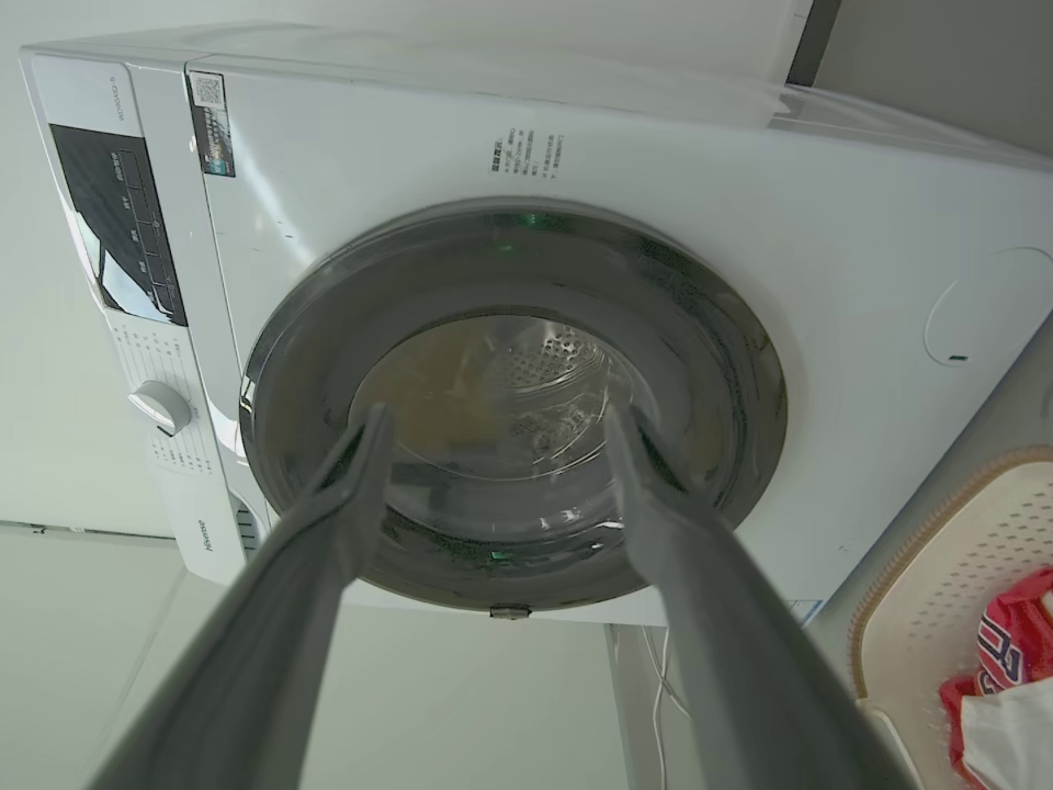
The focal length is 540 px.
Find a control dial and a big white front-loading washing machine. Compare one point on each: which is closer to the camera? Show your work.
Control dial: pixel (157, 398), depth ≈ 50.0 cm
Big white front-loading washing machine: pixel (498, 237), depth ≈ 35.6 cm
Depths: 35.6 < 50.0
Closer: big white front-loading washing machine
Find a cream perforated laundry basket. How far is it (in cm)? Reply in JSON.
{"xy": [1049, 508], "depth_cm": 38.4}
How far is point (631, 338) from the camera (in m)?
0.43
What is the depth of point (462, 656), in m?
1.38
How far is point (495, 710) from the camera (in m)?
1.28
